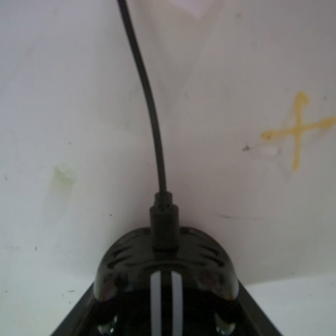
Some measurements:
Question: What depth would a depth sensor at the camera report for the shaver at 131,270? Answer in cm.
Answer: 7 cm

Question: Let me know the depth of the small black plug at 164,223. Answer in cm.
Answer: 7 cm

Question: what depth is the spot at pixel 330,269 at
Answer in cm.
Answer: 9 cm

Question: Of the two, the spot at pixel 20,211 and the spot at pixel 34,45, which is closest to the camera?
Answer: The spot at pixel 34,45

